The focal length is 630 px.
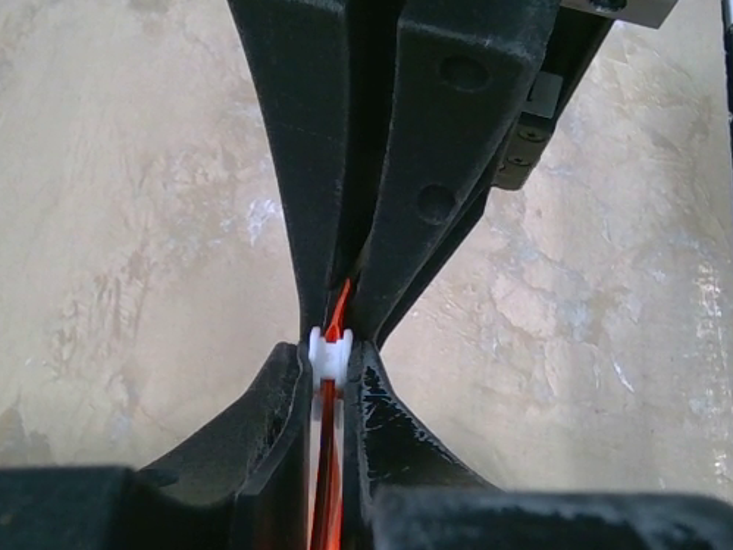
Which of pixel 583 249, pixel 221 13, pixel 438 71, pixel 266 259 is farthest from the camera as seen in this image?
pixel 221 13

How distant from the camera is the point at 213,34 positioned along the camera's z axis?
457 mm

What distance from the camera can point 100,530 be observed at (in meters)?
0.032

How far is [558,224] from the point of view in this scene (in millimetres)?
371

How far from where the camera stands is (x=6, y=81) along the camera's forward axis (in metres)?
0.486

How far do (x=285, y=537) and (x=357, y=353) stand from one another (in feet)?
0.195

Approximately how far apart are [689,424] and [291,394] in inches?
11.52

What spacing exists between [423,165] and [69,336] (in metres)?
0.366

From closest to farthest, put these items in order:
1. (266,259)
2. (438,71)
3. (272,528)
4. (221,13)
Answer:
(272,528)
(438,71)
(266,259)
(221,13)

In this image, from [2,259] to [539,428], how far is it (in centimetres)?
37.5

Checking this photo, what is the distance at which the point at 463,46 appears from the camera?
0.092 m

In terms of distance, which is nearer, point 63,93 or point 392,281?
point 392,281

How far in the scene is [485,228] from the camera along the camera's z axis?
1.244 ft

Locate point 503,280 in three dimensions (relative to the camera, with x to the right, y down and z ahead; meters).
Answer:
(0.079, 0.003, 0.369)

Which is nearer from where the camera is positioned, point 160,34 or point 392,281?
point 392,281

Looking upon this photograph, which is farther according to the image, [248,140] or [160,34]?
[160,34]

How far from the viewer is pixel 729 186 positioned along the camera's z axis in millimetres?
358

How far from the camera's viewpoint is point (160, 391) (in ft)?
1.286

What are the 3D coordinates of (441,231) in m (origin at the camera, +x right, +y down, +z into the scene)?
(0.015, -0.009, 0.130)

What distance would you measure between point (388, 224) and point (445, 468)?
6.3cm

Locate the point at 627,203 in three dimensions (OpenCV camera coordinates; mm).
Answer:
(152, -42, 367)

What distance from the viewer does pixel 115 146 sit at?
0.448m

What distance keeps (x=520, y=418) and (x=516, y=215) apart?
11.8cm
